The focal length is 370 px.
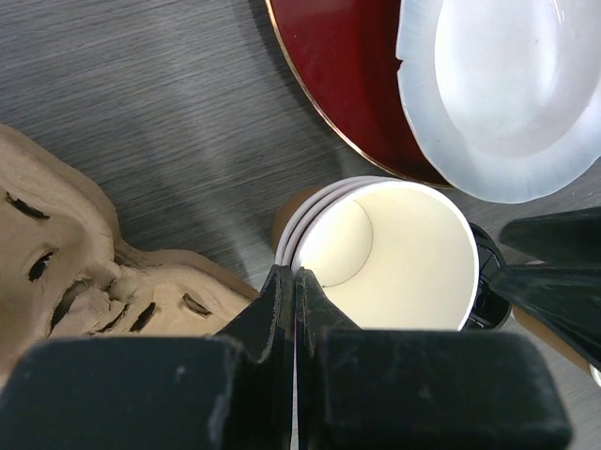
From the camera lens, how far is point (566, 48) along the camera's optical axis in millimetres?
273

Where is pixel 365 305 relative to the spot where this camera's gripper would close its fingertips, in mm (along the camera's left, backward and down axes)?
(-39, -56, 25)

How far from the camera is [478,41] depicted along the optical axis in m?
0.254

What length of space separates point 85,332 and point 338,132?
0.559 ft

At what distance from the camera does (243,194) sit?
248 mm

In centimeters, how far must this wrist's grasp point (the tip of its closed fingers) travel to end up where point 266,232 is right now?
11.2

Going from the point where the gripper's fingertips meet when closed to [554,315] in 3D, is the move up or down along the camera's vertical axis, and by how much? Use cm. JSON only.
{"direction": "down", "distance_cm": 2.0}

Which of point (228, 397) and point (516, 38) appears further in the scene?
point (516, 38)

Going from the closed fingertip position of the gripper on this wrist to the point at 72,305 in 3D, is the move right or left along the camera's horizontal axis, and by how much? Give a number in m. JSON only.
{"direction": "left", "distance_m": 0.098}

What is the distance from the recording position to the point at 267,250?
26.2cm

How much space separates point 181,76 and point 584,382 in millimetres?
507

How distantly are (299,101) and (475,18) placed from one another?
5.27 inches

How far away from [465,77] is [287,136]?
0.131m

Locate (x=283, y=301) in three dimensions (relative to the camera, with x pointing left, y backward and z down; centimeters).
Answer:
(0.5, -10.3, 2.1)

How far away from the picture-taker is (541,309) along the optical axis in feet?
0.519

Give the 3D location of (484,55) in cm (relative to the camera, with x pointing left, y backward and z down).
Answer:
(-12.9, -25.8, -12.1)

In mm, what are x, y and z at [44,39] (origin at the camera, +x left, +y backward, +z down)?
(138, -196, -101)

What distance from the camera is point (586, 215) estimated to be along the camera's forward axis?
167 mm

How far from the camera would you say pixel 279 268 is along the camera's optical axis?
137 millimetres

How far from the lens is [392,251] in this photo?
0.206 meters

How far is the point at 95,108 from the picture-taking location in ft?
0.691

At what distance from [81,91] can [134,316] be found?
0.427ft

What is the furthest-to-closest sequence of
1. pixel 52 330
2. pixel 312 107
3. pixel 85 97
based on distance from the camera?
pixel 312 107, pixel 85 97, pixel 52 330

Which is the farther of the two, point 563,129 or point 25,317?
point 563,129

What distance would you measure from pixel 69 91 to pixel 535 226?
258mm

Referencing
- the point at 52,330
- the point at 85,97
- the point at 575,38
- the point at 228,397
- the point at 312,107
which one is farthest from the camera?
the point at 575,38

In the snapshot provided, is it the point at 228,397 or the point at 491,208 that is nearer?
the point at 228,397
